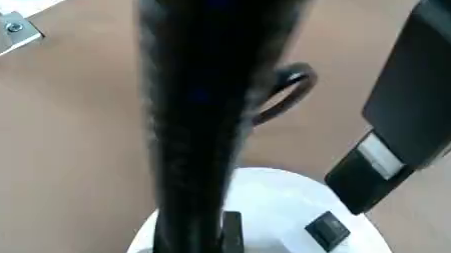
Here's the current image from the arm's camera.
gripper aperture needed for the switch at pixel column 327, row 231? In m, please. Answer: Something like 0.016 meters.
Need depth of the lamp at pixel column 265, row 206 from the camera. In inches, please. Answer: I'd estimate 8.2 inches.
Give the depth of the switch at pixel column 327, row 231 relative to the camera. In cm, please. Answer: Estimated at 19.9 centimeters.
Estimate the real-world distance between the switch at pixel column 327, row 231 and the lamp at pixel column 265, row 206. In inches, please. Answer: I'd say 1.3 inches.
